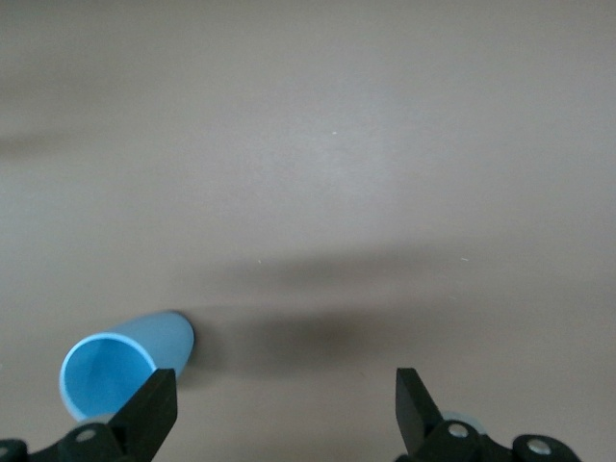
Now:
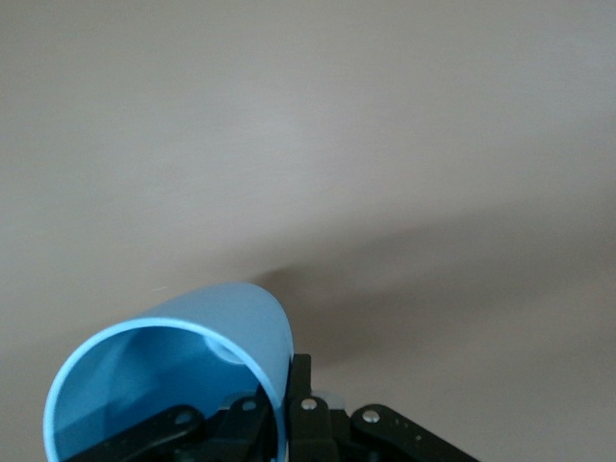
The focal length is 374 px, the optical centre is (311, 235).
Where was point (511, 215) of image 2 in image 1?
out of view
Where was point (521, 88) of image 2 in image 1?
out of view
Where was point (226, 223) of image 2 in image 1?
[541, 210]
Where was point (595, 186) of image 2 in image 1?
out of view
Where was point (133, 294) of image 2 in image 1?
[454, 253]
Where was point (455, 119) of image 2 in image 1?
out of view
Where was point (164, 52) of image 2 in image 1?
[526, 72]
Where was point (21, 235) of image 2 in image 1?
[383, 194]
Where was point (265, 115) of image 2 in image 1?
[593, 131]
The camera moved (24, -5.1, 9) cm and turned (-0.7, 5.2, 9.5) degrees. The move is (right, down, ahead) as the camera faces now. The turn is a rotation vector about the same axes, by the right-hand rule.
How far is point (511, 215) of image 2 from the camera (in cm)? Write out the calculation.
In image 1: out of view, so can't triangulate
Depth: about 28.6 cm
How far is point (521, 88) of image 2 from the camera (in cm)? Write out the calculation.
In image 1: out of view, so can't triangulate
Depth: about 27.4 cm
